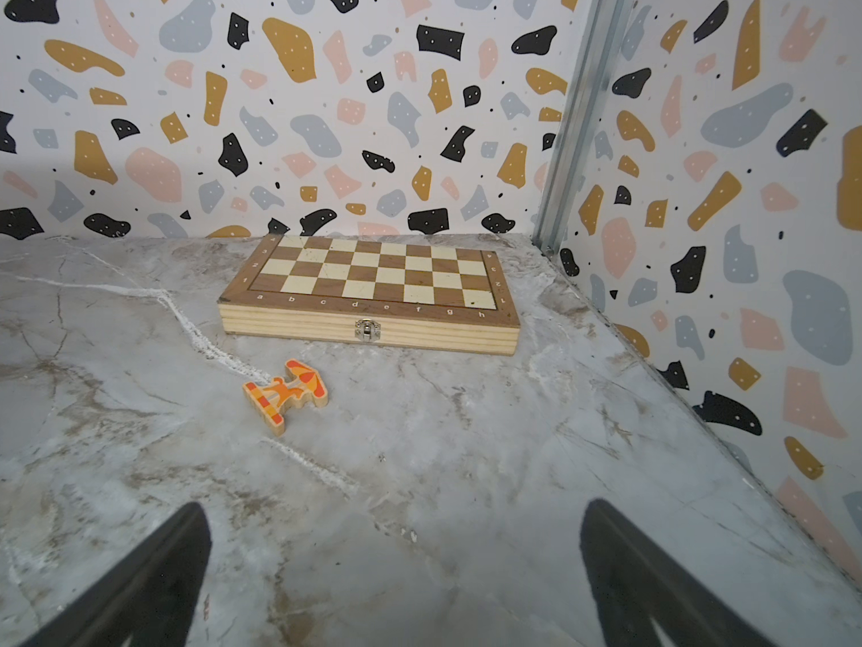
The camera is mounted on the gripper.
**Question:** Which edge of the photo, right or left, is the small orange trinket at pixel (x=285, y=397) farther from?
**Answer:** Right

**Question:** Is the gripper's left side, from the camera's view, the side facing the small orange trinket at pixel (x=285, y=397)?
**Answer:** Yes

